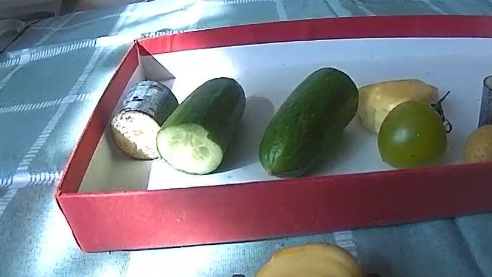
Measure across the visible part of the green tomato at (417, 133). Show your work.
Real size: about 3.4 cm
Edge pixels: (377, 137), (445, 131)
Size in the image = sqrt((445 - 377)^2 + (137 - 131)^2) = 68 px
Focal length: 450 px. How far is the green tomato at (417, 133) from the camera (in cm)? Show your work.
Distance = focal length * real size / size in the image = 450 * 3.4 / 68 = 22.5 cm
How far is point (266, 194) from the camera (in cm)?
17.6
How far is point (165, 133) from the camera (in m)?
0.207
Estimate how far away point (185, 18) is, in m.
0.446
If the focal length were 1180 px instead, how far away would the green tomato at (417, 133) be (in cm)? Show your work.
Distance = focal length * real size / size in the image = 1180 * 3.4 / 68 = 59.0 cm
